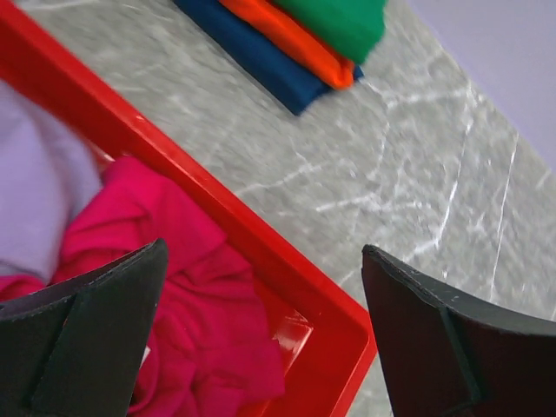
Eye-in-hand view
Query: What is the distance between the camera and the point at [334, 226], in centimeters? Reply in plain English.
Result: Measured from the camera, the point at [334, 226] is 36.7 cm away.
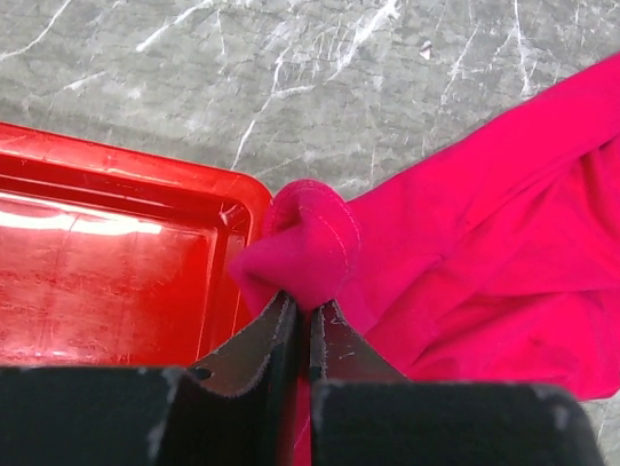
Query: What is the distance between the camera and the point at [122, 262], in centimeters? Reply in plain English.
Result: Measured from the camera, the point at [122, 262] is 25.7 cm away.
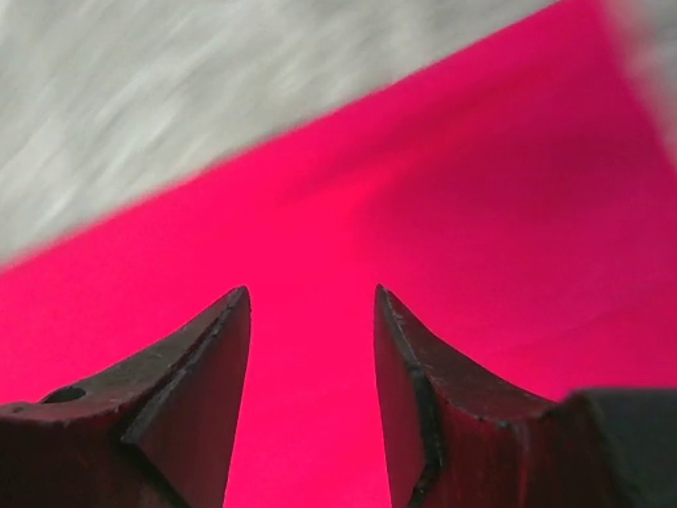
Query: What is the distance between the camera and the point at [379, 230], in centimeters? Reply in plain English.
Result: Measured from the camera, the point at [379, 230] is 22.0 cm away.
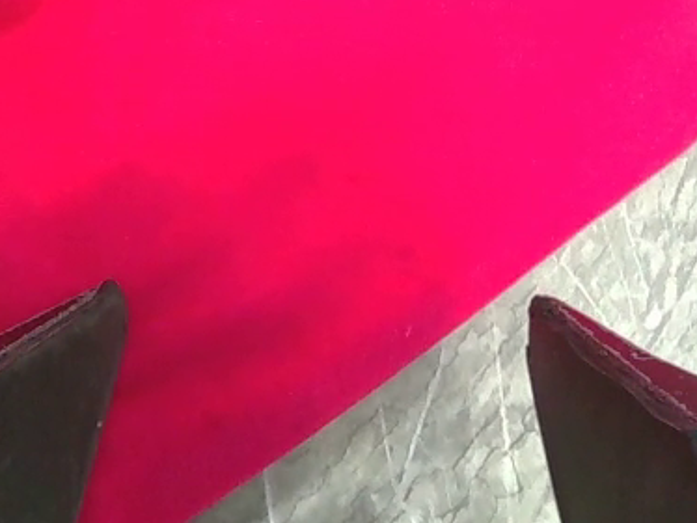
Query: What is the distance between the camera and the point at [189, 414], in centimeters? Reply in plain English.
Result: Measured from the camera, the point at [189, 414] is 16.1 cm away.
